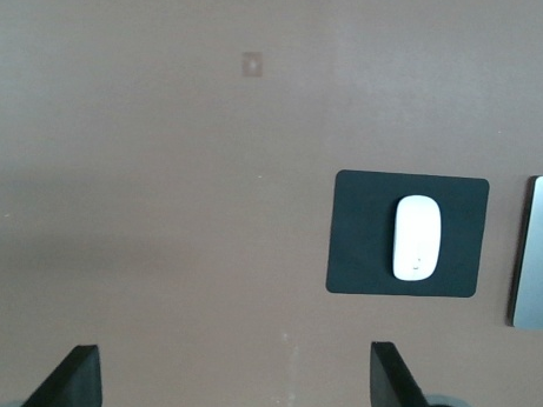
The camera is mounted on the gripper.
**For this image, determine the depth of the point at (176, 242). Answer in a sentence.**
In camera coordinates, the point at (176, 242) has a depth of 57.1 centimeters.

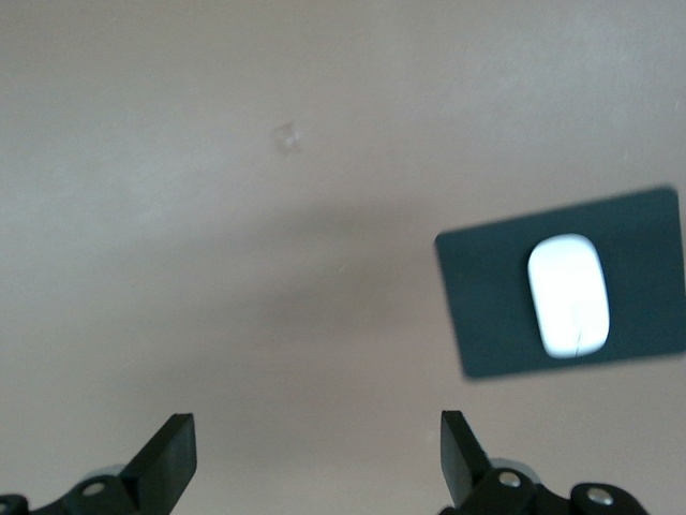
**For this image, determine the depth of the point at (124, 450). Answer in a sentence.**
In camera coordinates, the point at (124, 450) has a depth of 56.0 centimeters.

